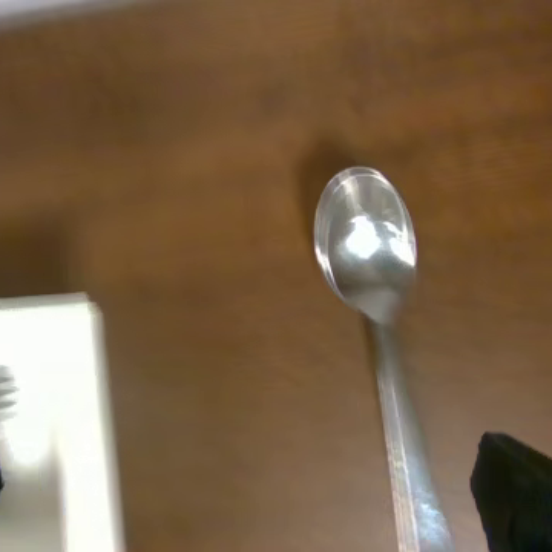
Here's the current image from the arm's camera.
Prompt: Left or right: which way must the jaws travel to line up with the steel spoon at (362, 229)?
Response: right

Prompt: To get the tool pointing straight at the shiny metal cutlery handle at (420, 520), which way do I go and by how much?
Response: right by 8.9 centimeters, down by 13.1 centimeters

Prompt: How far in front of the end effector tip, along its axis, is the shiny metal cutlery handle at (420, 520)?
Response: about 9.2 centimeters

